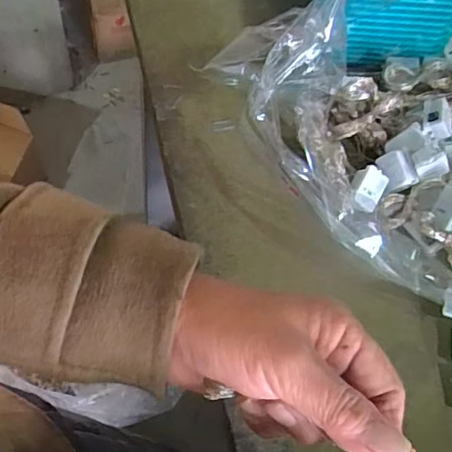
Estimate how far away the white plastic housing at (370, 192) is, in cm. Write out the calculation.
Edges: (370, 165), (370, 213)
Actual span: about 3.2 cm
Apparent span = 213 - 165 = 48 px
Focal length: about 520 px
Distance from the camera = focal length * actual span / apparent span = 520 * 3.2 / 48 = 34.7 cm
